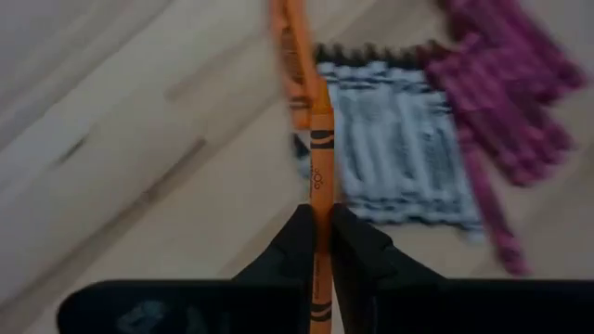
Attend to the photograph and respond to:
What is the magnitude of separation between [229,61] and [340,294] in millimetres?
121

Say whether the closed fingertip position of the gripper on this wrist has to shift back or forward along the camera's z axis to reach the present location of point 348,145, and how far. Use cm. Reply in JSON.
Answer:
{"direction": "forward", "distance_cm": 3.9}

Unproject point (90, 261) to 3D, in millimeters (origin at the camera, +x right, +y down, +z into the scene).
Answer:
(-100, 44, 143)

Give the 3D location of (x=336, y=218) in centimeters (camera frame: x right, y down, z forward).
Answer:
(1.2, 1.5, 9.4)

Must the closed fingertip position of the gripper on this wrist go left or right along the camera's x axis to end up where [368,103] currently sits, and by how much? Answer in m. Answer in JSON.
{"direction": "right", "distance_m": 0.025}

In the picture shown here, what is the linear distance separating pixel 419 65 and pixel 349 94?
42 mm

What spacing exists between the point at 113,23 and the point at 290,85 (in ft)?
0.305

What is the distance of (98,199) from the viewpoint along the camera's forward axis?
0.472ft

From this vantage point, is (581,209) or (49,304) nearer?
(49,304)

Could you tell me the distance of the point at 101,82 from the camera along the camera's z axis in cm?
14.6

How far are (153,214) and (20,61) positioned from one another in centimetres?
9.6

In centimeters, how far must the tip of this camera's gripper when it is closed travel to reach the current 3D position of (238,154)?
6.3

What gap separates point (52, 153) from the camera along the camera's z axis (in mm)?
143

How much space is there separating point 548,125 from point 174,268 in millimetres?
207

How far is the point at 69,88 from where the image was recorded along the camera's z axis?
14.4cm

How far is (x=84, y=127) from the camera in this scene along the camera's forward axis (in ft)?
0.473

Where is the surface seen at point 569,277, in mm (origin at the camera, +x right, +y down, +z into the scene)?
(150, 60, 165)

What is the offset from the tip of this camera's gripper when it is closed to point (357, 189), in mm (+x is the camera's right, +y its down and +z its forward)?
(19, -9, 39)

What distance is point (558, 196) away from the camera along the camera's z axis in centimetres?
16.5

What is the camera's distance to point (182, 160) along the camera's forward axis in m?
0.148

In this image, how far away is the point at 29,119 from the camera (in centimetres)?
14.2

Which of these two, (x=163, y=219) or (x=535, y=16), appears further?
(x=535, y=16)

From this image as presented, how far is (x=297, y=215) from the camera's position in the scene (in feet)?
0.316

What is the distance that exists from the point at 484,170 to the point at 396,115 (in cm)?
5.6
